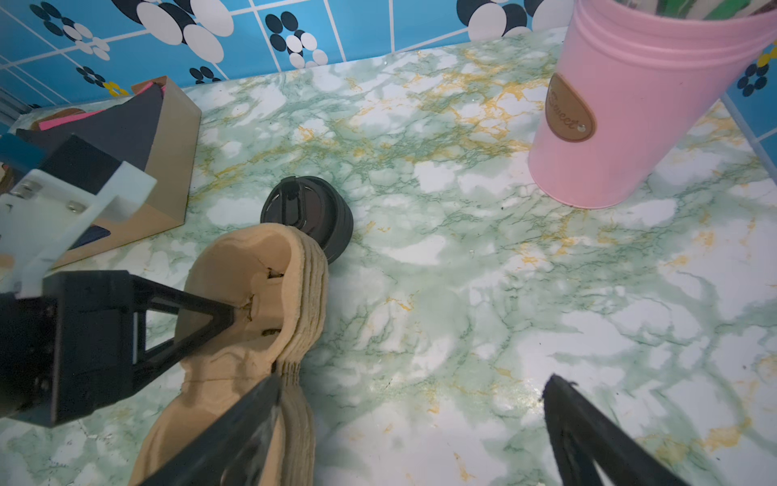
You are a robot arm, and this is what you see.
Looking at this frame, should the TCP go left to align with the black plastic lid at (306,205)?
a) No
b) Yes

b)

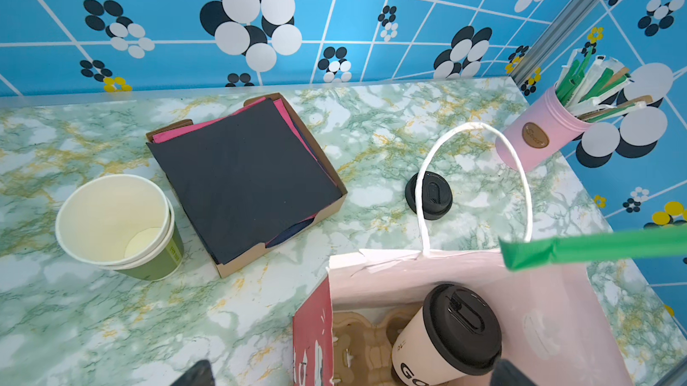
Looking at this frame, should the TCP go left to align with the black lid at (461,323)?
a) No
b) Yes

a)

